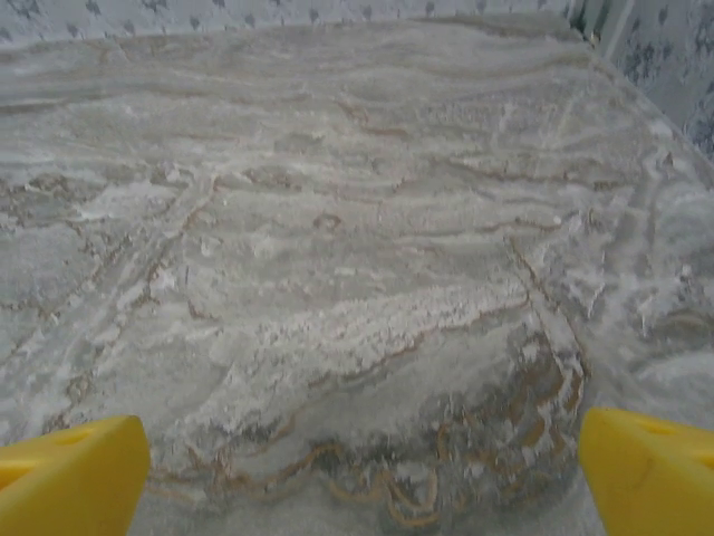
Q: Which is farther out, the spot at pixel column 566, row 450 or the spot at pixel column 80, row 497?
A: spot at pixel column 566, row 450
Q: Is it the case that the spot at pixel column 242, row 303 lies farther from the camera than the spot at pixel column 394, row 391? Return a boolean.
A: True
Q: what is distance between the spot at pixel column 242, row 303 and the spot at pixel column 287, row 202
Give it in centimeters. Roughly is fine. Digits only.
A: 7
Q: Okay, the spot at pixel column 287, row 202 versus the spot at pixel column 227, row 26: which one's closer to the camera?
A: spot at pixel column 287, row 202
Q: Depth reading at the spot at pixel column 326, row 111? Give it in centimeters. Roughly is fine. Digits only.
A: 31
